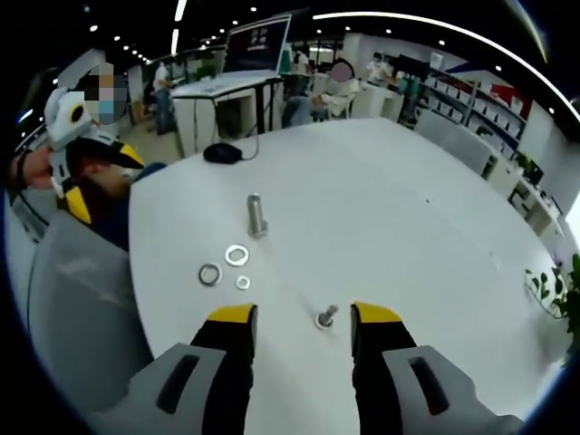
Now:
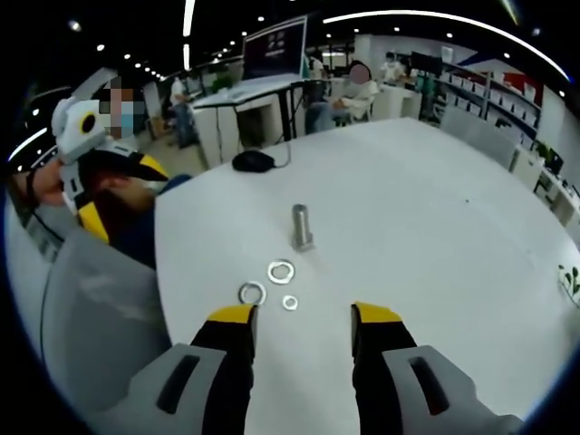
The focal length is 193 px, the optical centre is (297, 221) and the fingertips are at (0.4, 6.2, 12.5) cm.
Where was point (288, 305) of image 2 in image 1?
[241, 285]
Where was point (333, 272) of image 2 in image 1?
[283, 258]
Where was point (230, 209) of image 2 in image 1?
[197, 198]
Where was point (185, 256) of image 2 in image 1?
[155, 240]
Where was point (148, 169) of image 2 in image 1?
[126, 157]
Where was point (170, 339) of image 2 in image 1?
[141, 322]
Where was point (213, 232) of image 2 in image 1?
[181, 218]
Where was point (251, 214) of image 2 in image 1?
[215, 203]
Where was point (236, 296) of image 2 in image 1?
[196, 276]
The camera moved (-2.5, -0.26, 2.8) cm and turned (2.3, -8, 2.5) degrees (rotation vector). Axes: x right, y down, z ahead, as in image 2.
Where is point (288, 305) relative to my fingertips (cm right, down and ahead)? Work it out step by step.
Match in image 1: (241, 285)
Lens distortion: too large to triangulate
Depth by eye ≈ 21.0 cm
Right of the camera ≈ -1.0 cm
Down from the camera ≈ 9.9 cm
Offset = (right, down, depth) - fingertips = (-1.0, 9.9, 21.0) - (0.4, 6.2, 12.5) = (-1.4, 3.7, 8.5) cm
Between the fingers? no
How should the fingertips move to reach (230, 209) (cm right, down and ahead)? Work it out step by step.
Match in image 1: (197, 198)
Lens distortion: small
Corrected for the turn = (197, 198) rotated by (-2.3, 8, -2.5) degrees = (229, 210)
Disparity in x = 229 - 230 = -1 px, too small to triangulate
Depth by eye ≈ 34.2 cm
Right of the camera ≈ -12.4 cm
Down from the camera ≈ -2.1 cm
Offset = (right, down, depth) - fingertips = (-12.4, -2.1, 34.2) - (0.4, 6.2, 12.5) = (-12.8, -8.3, 21.7) cm
Between the fingers? no
